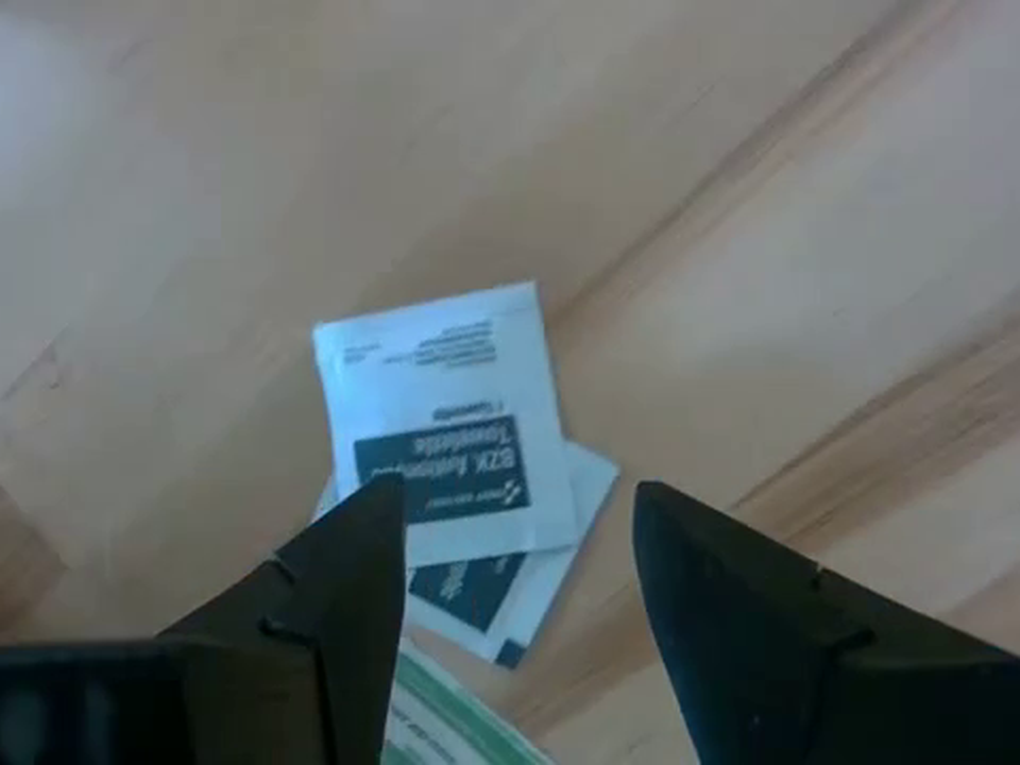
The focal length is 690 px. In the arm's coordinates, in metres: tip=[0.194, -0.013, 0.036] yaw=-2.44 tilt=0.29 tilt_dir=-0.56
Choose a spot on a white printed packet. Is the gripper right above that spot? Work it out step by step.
White printed packet: pixel (432, 368)
Spot straight below the gripper: (530, 463)
Offset right in the image ~ -0.022 m
Offset up in the image ~ 0.021 m
Image right, in the arm's axes = (cos(yaw), sin(yaw)) = (cos(-2.44), sin(-2.44)) = (-0.764, -0.645)
Image up, in the arm's axes = (-sin(yaw), cos(yaw)) = (0.645, -0.764)
Move = offset right * image right + offset up * image up = -0.022 * (-0.764, -0.645) + 0.021 * (0.645, -0.764) = (0.030, -0.002) m
Target = tip + move = (0.194, -0.013) + (0.030, -0.002) = (0.224, -0.015) m
Distance to move = sqrt(0.030**2 + (-0.002)**2) = 0.030 m
Lined up (within 0.02 m)? 0.030 >= 0.02, so no
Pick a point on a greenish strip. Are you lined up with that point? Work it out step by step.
Greenish strip: pixel (462, 710)
Spot straight below the gripper: (530, 463)
Offset right in the image ~ -0.016 m
Offset up in the image ~ -0.060 m
Image right, in the arm's axes = (cos(yaw), sin(yaw)) = (cos(-2.44), sin(-2.44)) = (-0.764, -0.645)
Image up, in the arm's axes = (-sin(yaw), cos(yaw)) = (0.645, -0.764)
Move = offset right * image right + offset up * image up = -0.016 * (-0.764, -0.645) + (-0.060) * (0.645, -0.764) = (-0.026, 0.056) m
Target = tip + move = (0.194, -0.013) + (-0.026, 0.056) = (0.168, 0.043) m
Distance to move = sqrt((-0.026)**2 + 0.056**2) = 0.062 m
Lined up (within 0.02 m)? 0.062 >= 0.02, so no
